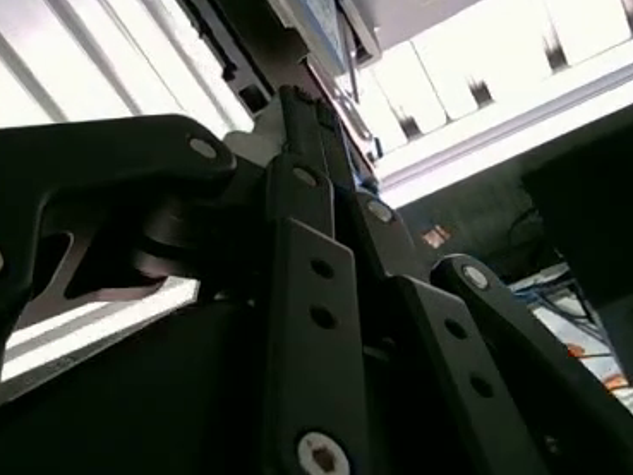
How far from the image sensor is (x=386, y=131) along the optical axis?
1.198 ft

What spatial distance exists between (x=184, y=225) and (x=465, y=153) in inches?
11.47

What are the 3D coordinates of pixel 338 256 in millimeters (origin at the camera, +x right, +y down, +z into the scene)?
(3, 3, 99)

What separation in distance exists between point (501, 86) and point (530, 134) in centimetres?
3.4

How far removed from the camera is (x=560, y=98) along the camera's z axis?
0.363 meters

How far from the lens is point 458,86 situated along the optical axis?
0.351 m

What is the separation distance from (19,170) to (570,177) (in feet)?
4.365

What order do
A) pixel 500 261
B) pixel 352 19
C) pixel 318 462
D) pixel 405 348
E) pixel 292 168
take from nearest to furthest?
pixel 318 462 < pixel 405 348 < pixel 292 168 < pixel 352 19 < pixel 500 261

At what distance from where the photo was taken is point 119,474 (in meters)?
0.063

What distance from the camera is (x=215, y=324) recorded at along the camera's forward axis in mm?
85

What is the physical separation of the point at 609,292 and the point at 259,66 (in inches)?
40.31

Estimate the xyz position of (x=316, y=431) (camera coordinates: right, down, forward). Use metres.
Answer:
(0.000, 0.019, 0.070)

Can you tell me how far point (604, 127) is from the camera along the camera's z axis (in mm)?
1321

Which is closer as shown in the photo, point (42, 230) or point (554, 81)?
point (42, 230)

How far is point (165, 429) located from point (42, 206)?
32 millimetres

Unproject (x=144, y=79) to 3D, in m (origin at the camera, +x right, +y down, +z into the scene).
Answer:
(-0.089, -0.081, 0.339)

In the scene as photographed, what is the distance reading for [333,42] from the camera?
0.689 feet

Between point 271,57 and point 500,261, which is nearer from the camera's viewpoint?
point 271,57

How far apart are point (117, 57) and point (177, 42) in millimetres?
32

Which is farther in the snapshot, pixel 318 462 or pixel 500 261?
pixel 500 261

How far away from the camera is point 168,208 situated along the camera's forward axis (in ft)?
0.343

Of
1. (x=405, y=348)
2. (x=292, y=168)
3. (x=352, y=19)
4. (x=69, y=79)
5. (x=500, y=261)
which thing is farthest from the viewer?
(x=500, y=261)

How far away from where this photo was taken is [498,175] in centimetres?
138.3
